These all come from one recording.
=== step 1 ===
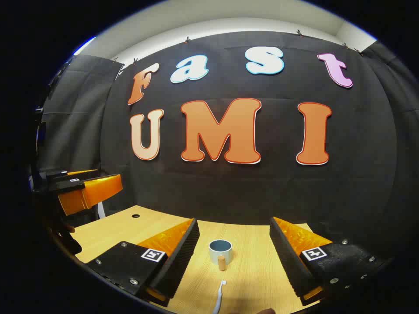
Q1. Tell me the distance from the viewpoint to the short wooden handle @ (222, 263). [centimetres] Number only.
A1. 28.0

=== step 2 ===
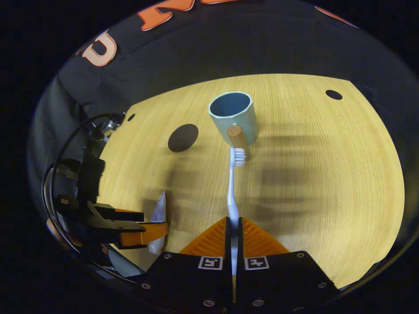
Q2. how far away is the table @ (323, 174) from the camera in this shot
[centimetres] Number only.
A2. 18.0

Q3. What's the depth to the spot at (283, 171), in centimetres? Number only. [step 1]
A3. 51.2

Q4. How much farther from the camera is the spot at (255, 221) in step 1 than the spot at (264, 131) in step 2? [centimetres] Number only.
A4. 31.0

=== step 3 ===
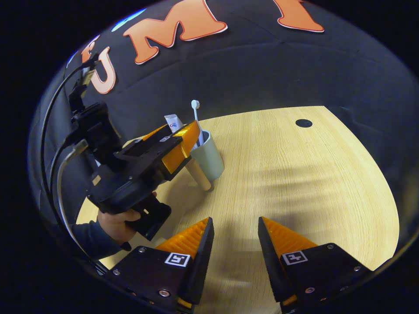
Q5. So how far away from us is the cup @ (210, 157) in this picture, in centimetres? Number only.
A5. 27.4

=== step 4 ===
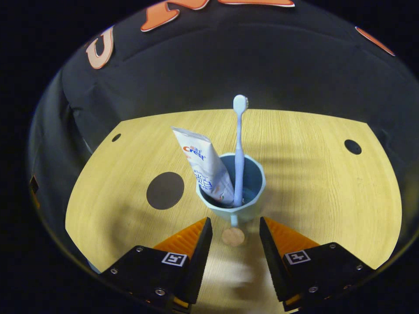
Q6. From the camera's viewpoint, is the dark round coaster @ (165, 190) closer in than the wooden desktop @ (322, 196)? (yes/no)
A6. No

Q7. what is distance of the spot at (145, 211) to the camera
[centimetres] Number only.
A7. 24.9

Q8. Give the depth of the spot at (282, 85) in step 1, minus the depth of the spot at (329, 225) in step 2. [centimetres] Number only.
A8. 34.8

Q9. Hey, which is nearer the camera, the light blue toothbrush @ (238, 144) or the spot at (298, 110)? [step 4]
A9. light blue toothbrush @ (238, 144)

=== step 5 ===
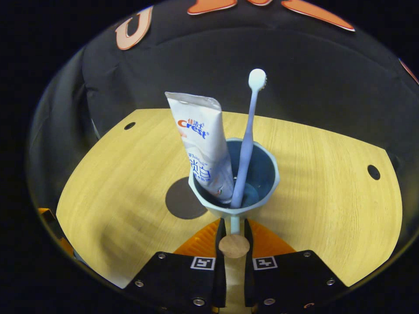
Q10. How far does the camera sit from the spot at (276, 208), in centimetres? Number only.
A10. 18.7

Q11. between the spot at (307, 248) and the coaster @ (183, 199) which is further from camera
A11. coaster @ (183, 199)

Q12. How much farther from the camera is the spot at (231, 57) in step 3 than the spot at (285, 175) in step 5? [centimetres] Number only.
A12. 9.2

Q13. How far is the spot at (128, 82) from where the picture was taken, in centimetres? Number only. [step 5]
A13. 45.3

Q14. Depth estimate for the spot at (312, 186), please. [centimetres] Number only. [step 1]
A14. 46.8

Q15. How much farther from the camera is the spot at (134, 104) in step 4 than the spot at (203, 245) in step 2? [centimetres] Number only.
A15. 38.6

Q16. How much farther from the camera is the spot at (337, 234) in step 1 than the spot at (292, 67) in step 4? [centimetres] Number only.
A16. 19.0

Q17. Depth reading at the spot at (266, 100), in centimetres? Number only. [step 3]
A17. 41.9

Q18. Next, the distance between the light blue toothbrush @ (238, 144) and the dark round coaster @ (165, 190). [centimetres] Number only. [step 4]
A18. 19.8

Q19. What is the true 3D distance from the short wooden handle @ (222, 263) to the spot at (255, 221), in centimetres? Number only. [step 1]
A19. 35.9

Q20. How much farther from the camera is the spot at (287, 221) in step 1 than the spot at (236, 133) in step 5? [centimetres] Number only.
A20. 19.0

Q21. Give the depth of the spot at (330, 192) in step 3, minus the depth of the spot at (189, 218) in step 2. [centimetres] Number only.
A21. -7.5

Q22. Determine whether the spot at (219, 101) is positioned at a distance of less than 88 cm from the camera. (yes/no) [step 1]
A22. Yes

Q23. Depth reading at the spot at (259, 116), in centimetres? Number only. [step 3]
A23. 44.5

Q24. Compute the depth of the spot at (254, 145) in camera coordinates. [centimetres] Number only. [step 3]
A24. 33.9

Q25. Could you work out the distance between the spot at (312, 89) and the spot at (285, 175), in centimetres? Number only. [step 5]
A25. 23.0

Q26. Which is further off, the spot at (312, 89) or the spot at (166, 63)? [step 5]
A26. spot at (166, 63)

